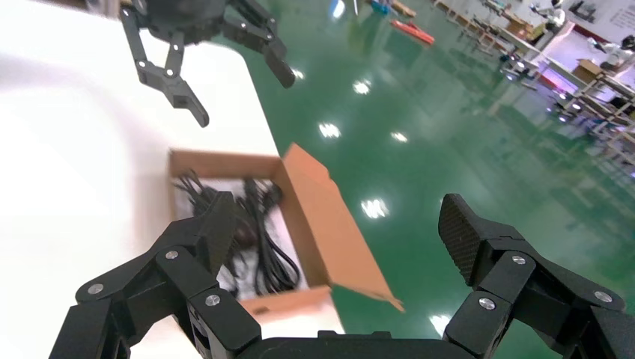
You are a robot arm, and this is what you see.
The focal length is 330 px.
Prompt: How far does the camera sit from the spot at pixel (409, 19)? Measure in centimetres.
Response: 496.1 centimetres

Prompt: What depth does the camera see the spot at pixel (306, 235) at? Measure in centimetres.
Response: 46.7 centimetres

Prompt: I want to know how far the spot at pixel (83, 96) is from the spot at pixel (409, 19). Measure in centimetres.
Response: 531.6 centimetres

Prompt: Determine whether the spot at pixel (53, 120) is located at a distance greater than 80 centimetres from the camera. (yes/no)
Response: no

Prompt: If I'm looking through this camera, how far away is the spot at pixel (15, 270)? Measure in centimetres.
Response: 34.0 centimetres

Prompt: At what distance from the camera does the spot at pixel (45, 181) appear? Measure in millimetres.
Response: 418 millimetres

